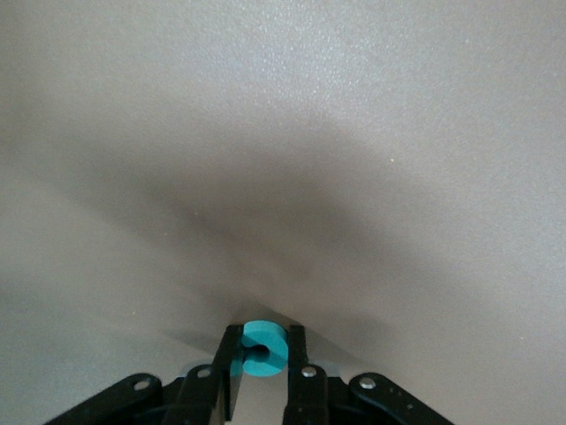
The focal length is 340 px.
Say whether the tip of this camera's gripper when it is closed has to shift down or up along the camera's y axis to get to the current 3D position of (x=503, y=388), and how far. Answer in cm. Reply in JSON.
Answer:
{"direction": "down", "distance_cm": 2.0}

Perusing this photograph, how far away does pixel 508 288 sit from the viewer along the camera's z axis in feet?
0.488

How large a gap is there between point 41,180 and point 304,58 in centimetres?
11.3

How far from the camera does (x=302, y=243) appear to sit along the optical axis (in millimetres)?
143

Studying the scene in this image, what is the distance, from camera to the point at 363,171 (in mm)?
135

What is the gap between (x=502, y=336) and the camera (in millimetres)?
156

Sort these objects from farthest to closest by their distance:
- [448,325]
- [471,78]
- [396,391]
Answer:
[448,325] > [471,78] > [396,391]

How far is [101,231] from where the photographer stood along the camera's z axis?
0.141 metres

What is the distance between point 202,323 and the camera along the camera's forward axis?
6.03 inches

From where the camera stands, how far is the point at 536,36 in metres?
0.121

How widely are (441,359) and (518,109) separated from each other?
11.2 cm

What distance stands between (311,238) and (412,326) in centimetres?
6.3

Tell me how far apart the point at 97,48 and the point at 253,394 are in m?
0.161

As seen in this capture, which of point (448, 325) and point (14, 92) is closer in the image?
point (14, 92)

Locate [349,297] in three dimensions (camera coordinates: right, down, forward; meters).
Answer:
(0.028, 0.035, 0.150)

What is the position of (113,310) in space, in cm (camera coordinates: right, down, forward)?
(-7.6, 4.2, 15.1)

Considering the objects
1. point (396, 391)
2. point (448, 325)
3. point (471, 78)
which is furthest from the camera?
point (448, 325)

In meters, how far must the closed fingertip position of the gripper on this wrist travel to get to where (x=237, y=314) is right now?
0.025

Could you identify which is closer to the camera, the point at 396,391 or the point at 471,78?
the point at 396,391

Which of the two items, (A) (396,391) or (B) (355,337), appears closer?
(A) (396,391)

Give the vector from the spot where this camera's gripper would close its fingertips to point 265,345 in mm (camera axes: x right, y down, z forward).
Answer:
(1, -4, -11)

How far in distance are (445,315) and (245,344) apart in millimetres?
90

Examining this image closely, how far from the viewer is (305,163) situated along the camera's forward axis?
13.4cm

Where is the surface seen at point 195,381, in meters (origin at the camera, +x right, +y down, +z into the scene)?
(-0.030, 0.054, 0.112)

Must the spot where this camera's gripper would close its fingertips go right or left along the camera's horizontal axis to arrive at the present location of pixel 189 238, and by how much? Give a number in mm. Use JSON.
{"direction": "left", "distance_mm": 29}

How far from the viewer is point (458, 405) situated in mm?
166

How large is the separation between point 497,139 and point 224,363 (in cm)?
13.4
